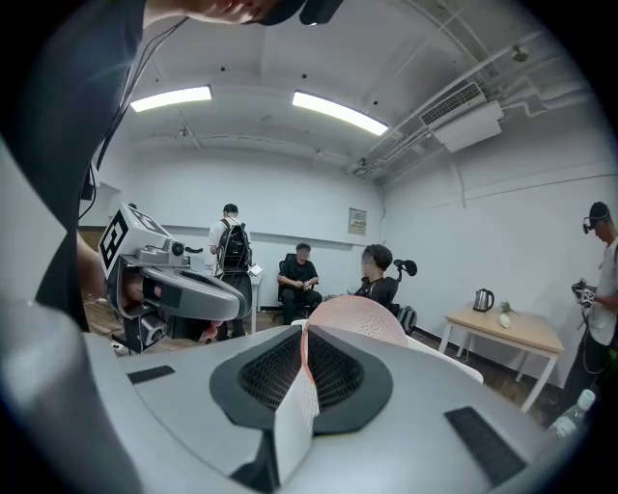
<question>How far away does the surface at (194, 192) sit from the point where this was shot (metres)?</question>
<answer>The surface at (194, 192) sits about 2.234m away.</answer>
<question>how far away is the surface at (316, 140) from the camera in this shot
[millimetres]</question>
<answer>Estimated at 2333mm.</answer>
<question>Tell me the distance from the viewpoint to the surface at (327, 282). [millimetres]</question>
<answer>Estimated at 2980mm.</answer>
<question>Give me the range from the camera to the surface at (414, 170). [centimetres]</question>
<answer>That's 231.0cm.</answer>
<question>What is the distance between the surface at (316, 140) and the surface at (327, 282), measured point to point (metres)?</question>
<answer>About 2.808m apart.</answer>
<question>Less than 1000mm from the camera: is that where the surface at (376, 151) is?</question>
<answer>No.</answer>
